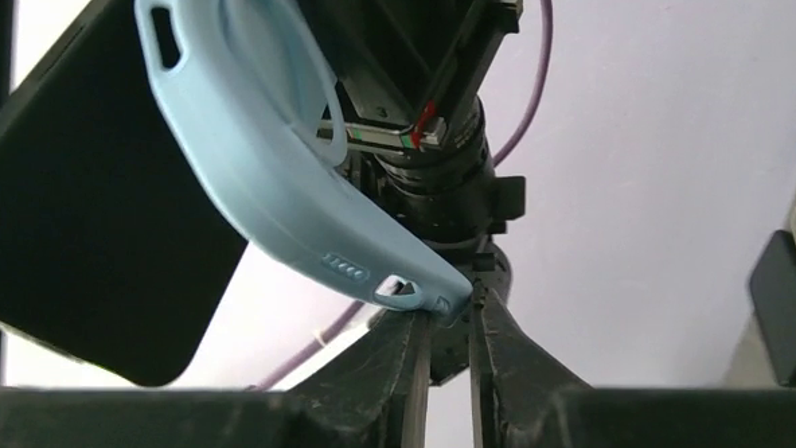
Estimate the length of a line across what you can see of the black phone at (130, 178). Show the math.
Real size ~ 6.7 cm
Endpoints: (19, 84), (234, 267)
Size in the image = sqrt((234 - 19)**2 + (267 - 84)**2) = 282 px
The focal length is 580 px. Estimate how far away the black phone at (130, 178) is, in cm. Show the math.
Distance from the camera = focal length * real size / size in the image = 580 * 6.7 / 282 = 13.8 cm
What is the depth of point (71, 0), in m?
0.681
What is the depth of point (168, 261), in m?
0.152
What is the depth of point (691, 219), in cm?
66.9
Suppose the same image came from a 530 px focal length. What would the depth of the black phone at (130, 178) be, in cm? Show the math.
Distance from the camera = focal length * real size / size in the image = 530 * 6.7 / 282 = 12.6 cm
